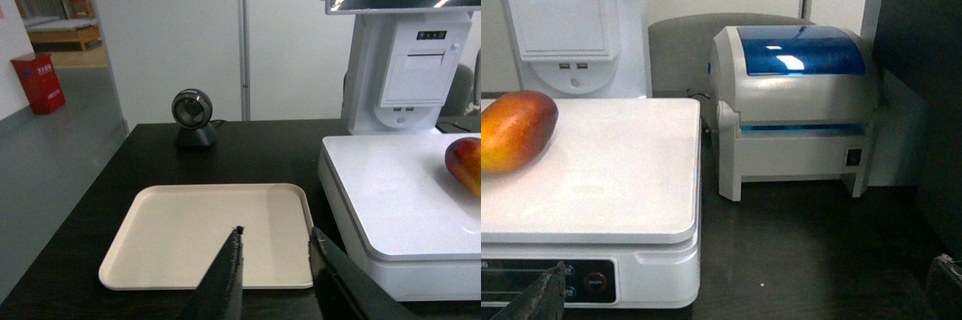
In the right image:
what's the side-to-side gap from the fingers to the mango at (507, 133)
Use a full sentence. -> The lateral offset of the mango at (507, 133) from the gripper fingertips is 17.7 cm left.
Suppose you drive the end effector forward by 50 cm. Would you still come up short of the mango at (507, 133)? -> No.
